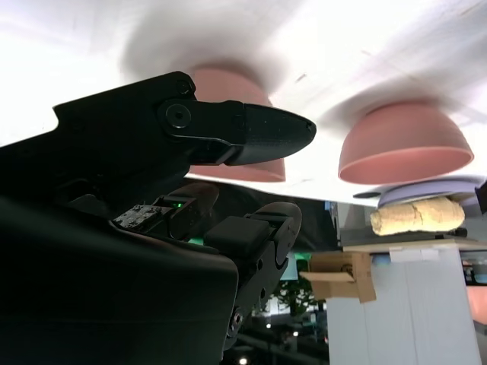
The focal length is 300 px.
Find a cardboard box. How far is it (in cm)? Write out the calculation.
Position in the image: (338, 274)
Opposite edges: (303, 277), (370, 277)
Size in the image = 370 - 303 = 67 px
True size: about 42.9 cm
Depth = focal length * true size / size in the image = 300 * 42.9 / 67 = 192.1 cm
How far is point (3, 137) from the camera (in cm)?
35.5
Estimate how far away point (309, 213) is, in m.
1.038
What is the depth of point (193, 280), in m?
0.071
